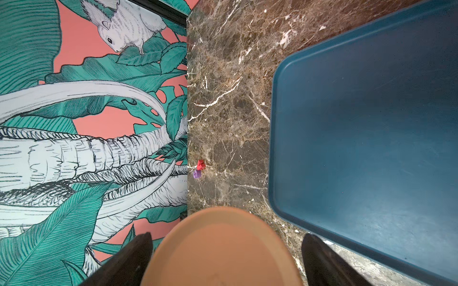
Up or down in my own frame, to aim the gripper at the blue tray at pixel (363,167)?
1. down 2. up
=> 1
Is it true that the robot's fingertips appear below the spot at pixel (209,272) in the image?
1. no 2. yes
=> 1
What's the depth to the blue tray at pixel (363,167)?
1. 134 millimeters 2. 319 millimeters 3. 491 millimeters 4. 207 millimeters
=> 4
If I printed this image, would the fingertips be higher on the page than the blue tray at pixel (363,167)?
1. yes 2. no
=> 2
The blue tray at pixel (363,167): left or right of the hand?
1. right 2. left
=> 1
